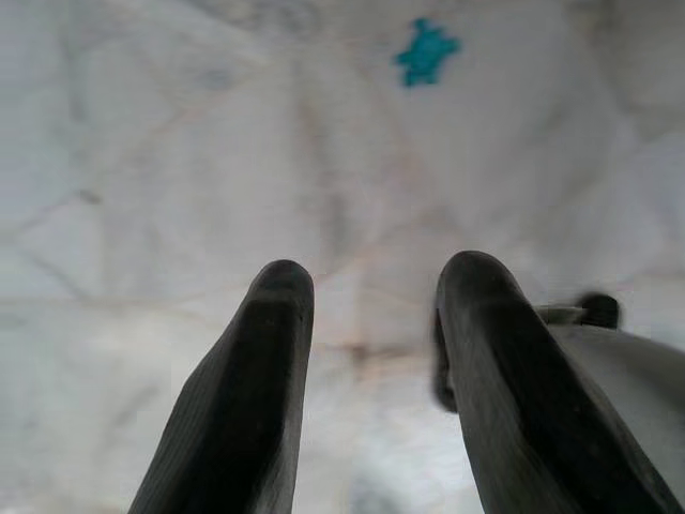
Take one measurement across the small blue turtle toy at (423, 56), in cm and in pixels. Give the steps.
Actual span ≈ 9.1 cm
Endpoints: (406, 85), (441, 29)
Apparent span = √((441 − 406)² + (85 − 29)²) = 66 px
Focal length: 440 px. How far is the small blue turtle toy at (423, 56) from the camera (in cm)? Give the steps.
Depth = focal length × actual span / apparent span = 440 × 9.1 / 66 = 60.7 cm
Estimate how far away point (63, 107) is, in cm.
80.9
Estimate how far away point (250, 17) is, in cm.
63.5
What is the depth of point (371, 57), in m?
0.62
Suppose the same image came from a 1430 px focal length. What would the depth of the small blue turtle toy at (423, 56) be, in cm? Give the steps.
Depth = focal length × actual span / apparent span = 1430 × 9.1 / 66 = 197.2 cm
